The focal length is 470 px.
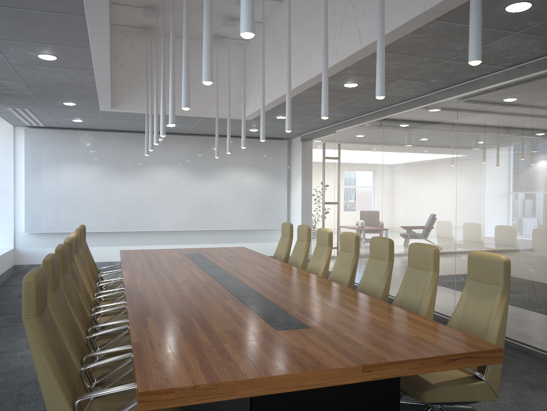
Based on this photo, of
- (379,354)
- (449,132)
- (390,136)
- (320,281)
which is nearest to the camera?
(379,354)

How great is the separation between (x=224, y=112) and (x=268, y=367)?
7531 millimetres

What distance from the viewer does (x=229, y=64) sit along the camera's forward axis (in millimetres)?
8310

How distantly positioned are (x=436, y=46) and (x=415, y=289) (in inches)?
103

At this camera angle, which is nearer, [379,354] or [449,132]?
[379,354]

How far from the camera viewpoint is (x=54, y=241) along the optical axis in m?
11.6

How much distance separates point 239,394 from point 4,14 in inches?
156

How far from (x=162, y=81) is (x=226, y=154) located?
6727mm

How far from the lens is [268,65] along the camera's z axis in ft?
27.0

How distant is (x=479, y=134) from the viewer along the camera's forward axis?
6.47 metres

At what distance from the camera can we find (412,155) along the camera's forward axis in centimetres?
792

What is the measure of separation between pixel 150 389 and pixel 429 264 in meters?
3.17

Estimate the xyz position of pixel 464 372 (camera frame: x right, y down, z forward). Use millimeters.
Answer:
(1608, 1401, 3989)

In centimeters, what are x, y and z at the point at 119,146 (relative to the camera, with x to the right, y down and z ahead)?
(-385, -148, 1184)

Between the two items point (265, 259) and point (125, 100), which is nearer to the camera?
point (265, 259)

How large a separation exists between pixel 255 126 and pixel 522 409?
26.6 feet

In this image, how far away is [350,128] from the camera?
999 centimetres

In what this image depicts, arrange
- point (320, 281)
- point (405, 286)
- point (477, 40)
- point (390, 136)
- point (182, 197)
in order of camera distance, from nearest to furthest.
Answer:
1. point (477, 40)
2. point (405, 286)
3. point (320, 281)
4. point (390, 136)
5. point (182, 197)

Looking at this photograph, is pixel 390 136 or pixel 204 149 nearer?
pixel 390 136

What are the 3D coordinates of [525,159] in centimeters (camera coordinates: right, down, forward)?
(305, -55, 575)

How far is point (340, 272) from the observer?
632 centimetres

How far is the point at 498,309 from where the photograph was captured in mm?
3866

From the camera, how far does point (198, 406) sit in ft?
13.8
